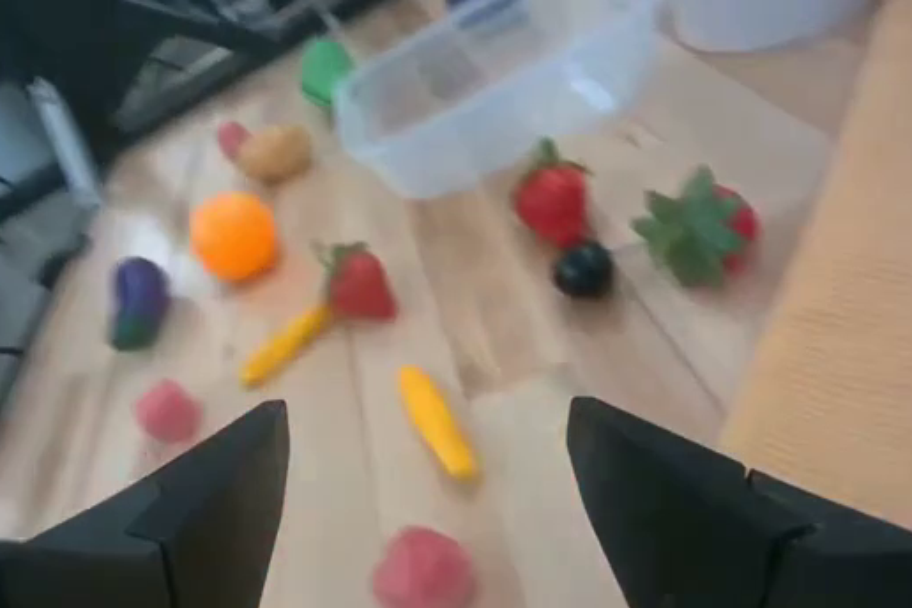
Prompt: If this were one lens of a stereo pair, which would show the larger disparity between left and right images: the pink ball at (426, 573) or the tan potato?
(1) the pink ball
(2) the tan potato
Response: 1

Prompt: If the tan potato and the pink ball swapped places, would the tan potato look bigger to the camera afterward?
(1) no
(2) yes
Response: 2

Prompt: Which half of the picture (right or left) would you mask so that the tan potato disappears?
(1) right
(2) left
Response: 2

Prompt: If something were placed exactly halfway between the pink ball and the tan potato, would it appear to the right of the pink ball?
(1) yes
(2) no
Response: 2

